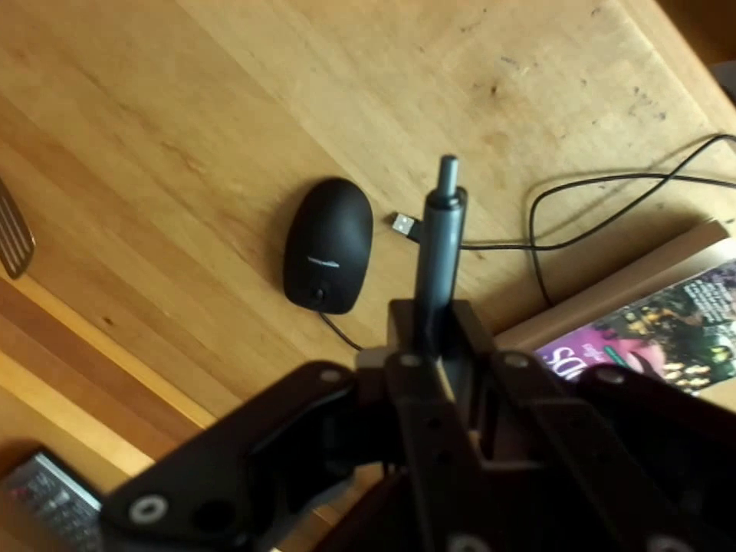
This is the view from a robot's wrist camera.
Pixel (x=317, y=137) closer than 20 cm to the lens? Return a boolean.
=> False
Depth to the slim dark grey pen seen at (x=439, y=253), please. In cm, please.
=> 15.9 cm.
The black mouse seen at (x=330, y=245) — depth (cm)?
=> 38.0 cm.
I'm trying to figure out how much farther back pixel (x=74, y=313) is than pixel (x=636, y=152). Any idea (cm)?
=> 12.3 cm.
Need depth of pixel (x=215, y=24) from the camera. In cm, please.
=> 34.1 cm.
